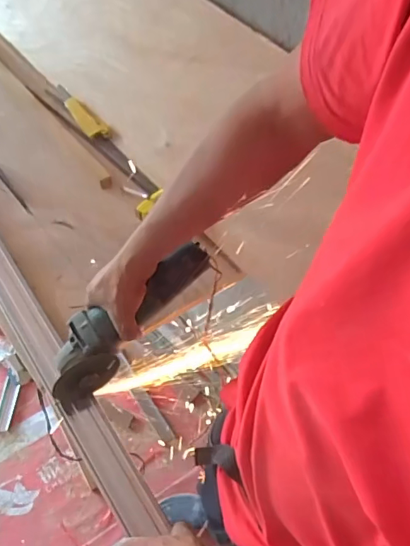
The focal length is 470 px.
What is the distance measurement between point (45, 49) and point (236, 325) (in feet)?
2.65

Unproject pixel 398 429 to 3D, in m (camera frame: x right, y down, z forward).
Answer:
(0.114, 0.096, 0.278)

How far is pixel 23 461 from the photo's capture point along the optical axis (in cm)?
134.5

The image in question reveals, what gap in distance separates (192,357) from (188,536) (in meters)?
0.32

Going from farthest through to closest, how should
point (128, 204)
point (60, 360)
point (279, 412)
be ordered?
point (128, 204)
point (60, 360)
point (279, 412)

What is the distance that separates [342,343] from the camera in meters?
0.31

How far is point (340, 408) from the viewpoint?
31.3 centimetres

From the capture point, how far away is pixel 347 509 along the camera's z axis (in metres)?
0.32

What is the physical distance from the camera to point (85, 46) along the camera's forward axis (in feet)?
3.70

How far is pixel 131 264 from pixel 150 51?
0.61m

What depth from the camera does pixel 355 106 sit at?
35.7 centimetres

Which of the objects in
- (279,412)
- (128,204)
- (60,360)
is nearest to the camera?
(279,412)

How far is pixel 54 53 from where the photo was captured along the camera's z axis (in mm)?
1166

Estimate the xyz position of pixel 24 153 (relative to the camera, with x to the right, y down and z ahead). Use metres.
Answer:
(-0.367, -0.223, 0.991)

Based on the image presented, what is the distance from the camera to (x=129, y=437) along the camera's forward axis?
1413mm

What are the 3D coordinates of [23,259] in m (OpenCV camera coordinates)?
(-0.317, -0.014, 0.811)

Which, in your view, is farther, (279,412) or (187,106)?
(187,106)

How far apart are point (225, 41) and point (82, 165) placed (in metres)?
0.33

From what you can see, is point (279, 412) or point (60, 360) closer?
point (279, 412)

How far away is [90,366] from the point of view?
1.976ft

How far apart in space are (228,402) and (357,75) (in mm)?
343

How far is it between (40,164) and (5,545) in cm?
102.7
